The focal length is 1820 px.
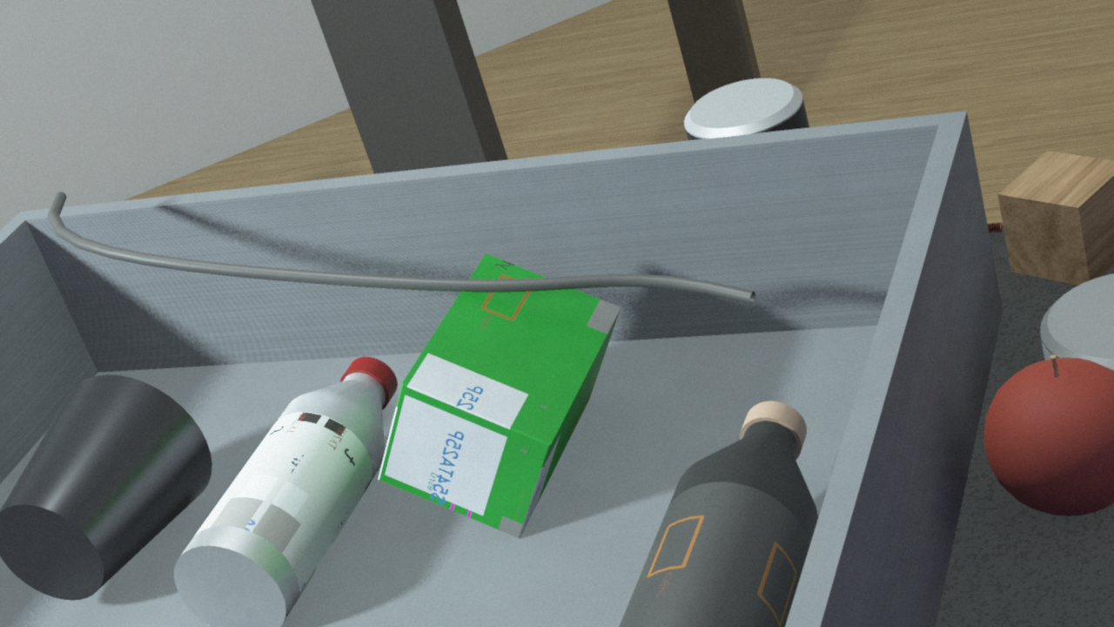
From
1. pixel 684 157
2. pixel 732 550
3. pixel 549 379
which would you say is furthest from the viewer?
pixel 684 157

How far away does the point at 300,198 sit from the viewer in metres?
1.065

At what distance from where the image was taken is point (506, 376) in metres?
0.900

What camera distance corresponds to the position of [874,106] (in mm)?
3372

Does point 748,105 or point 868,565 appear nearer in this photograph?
point 868,565

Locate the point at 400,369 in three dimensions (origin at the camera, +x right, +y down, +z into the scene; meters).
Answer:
(-0.094, 0.034, 1.092)

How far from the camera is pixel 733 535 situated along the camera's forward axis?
76.4 centimetres

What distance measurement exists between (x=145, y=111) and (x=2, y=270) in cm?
290.2

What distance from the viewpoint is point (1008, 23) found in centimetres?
352.1

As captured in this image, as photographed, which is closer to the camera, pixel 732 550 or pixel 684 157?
pixel 732 550

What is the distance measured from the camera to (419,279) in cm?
94.4

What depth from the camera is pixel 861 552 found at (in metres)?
0.675

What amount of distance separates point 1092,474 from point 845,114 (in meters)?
2.651

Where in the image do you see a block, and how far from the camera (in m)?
(1061, 218), 0.957 m

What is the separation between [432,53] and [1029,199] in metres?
1.580

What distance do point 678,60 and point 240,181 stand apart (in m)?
0.970

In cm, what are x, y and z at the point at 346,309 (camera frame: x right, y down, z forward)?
(-12.7, -0.2, 110.1)

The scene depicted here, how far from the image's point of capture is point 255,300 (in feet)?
3.675
